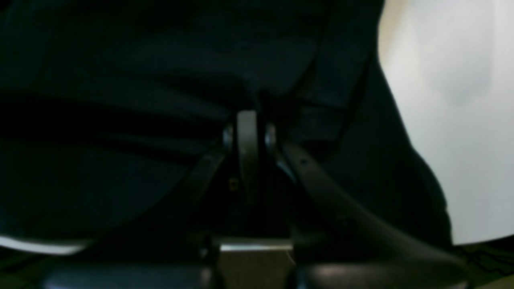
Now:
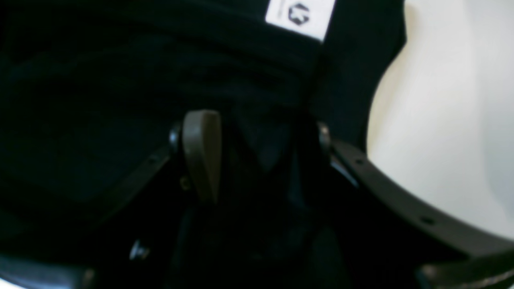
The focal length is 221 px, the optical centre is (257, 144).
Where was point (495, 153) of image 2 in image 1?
[423, 45]
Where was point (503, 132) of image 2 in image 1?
[430, 27]
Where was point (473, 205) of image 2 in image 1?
[404, 90]
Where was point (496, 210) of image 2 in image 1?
[425, 94]
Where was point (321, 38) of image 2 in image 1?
out of view
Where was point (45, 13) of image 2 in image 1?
out of view
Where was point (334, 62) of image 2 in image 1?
out of view
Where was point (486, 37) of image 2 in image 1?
out of view
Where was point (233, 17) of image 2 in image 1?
out of view
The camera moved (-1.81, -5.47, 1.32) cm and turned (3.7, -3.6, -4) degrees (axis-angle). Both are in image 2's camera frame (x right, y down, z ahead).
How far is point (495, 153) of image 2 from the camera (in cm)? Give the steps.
In image 1: (423, 45)
Lens distortion: small
Without the rotation = (423, 45) rotated by (-3.7, 3.6, 4) degrees = (447, 70)
Parallax in y = 70 - 153 = -83 px
Pixels from centre = 70 - 144 = -74 px
Depth = (focal length * move down - pixels from centre * move ahead) / parallax = (221 * (-5.47) - (-74) * 1.32) / (-83) = (-1208.87 - (-97.68)) / (-83) = -1111.19 / (-83) = 13.4 cm
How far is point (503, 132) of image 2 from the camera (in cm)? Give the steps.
In image 1: (430, 27)
Lens distortion: too large to triangulate
Estimated depth: about 13.3 cm
